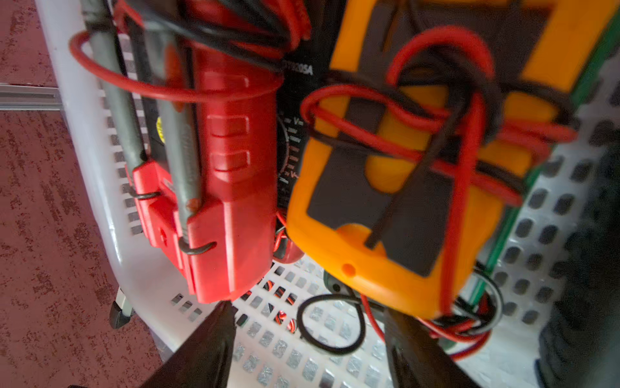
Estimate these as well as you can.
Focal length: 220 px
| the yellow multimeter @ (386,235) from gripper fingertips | 5.2 cm |
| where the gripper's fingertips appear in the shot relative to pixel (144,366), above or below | above |
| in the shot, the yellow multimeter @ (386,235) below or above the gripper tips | above |
